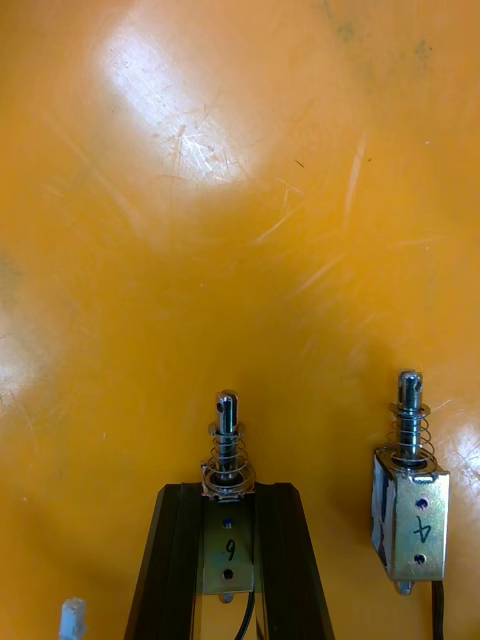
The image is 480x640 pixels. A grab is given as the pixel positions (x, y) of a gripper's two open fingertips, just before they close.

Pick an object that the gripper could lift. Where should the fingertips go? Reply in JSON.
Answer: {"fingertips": [[332, 463], [468, 459]]}

